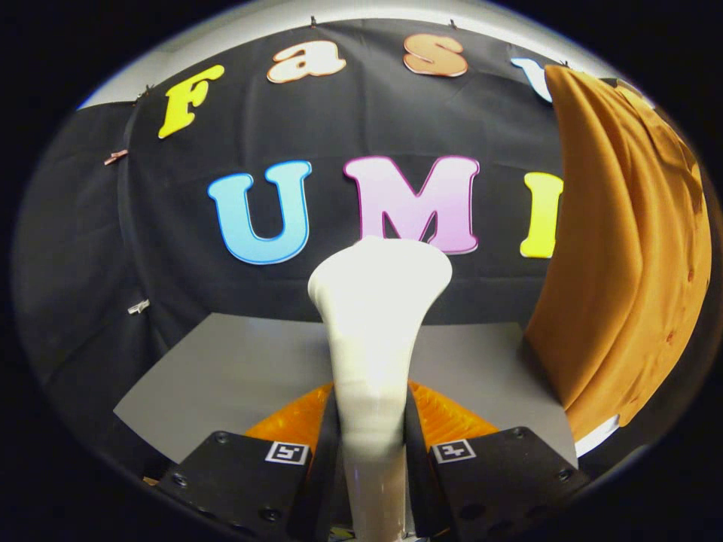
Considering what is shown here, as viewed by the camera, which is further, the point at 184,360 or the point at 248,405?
the point at 184,360

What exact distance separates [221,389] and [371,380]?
25.5cm

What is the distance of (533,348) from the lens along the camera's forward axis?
0.777 ft

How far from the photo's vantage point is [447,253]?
65.3 centimetres

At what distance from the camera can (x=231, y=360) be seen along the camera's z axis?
0.964 ft

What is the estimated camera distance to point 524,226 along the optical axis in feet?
2.007

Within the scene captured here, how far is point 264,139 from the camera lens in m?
0.556

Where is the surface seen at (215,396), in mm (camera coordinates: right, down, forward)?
(-189, 178, 232)

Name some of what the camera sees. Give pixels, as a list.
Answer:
- white garment steamer [373,331]
- orange-brown garment [625,248]

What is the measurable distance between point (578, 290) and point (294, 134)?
700 millimetres

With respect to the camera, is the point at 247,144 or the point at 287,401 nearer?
the point at 287,401

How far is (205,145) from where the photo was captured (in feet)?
1.808

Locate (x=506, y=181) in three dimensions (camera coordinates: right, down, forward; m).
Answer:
(0.403, -0.295, 0.566)

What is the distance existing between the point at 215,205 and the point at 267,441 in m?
0.762

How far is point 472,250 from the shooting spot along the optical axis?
25.39 inches

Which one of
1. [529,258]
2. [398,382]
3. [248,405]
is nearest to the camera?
[398,382]

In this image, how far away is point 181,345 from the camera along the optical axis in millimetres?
317

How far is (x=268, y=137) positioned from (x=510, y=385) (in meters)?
0.791
